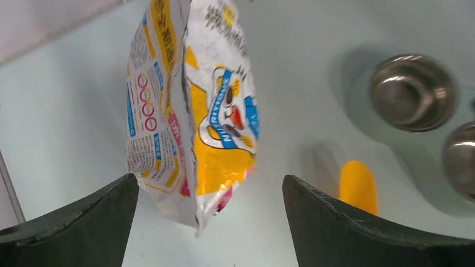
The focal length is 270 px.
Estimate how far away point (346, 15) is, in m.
0.509
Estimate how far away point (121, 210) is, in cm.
12.4
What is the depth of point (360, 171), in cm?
41.9
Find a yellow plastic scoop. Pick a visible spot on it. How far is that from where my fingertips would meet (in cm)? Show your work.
Where the fingertips would meet: pixel (207, 179), depth ≈ 14.9 cm
Yellow plastic scoop: pixel (358, 193), depth ≈ 42.8 cm
Ahead = object depth - fingertip depth = 42.8 - 14.9 = 27.9 cm
Right of the fingertips ≈ 23.7 cm
Down from the fingertips ≈ 5.6 cm
Total distance = √(ahead² + right² + down²) = √(27.9² + 23.7² + 5.6²) = 37.0 cm
